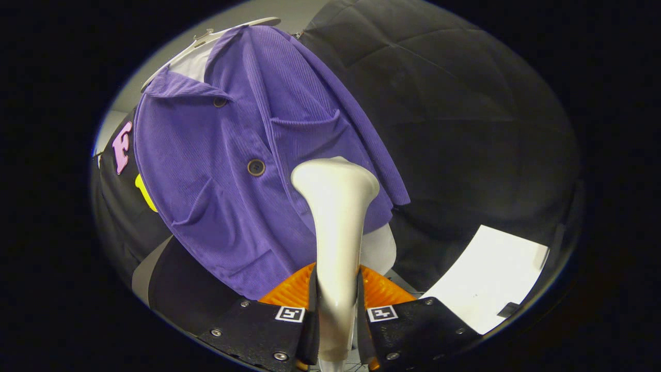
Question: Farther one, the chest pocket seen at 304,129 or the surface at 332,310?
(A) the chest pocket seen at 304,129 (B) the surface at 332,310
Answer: A

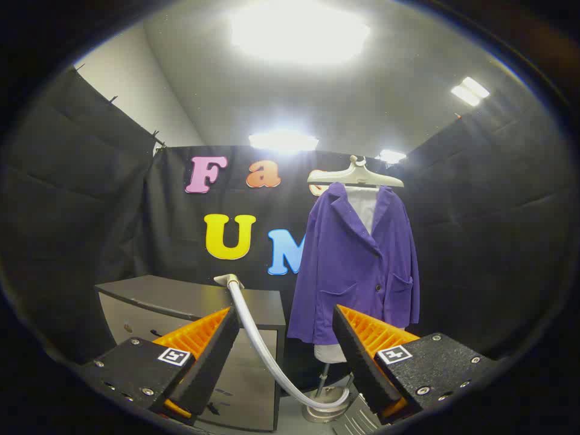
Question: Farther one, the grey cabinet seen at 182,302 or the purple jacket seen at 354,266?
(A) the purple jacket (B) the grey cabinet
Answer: A

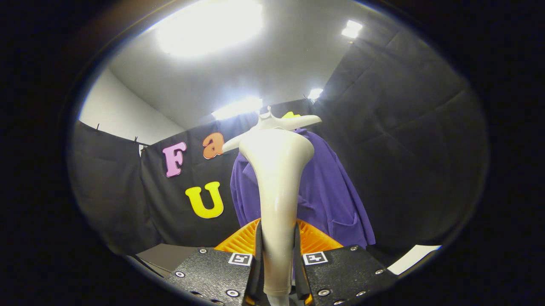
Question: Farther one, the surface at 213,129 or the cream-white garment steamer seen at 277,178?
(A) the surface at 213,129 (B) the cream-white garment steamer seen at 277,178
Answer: A

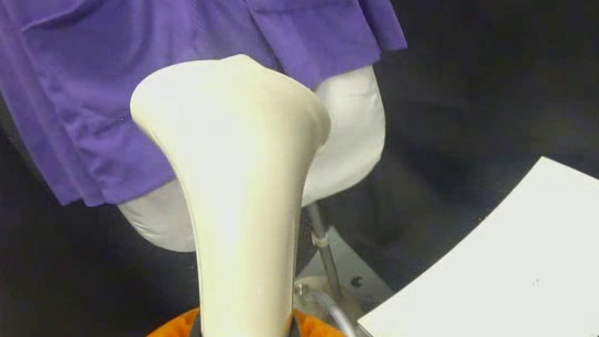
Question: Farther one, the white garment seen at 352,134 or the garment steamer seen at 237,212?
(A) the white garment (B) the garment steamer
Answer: A

